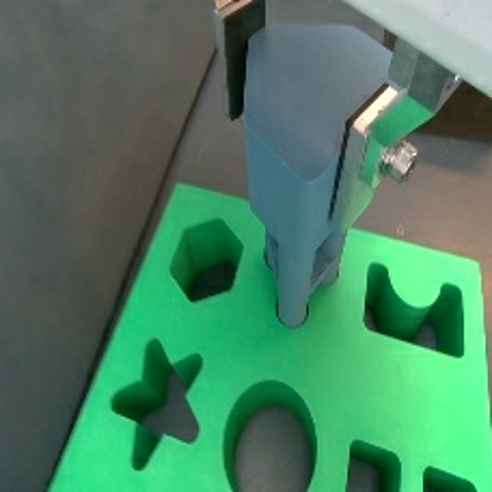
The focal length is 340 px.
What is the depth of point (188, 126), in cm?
37.8
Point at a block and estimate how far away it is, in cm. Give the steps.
Location: (387, 370)
Opposite edges: (113, 338), (484, 338)
Size in the image = 484 − 113 = 371 px
True size ≈ 23.5 cm
Distance = focal length × true size ÷ size in the image = 340 × 23.5 ÷ 371 = 21.5 cm
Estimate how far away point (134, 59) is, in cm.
34.3
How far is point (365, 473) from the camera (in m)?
0.21
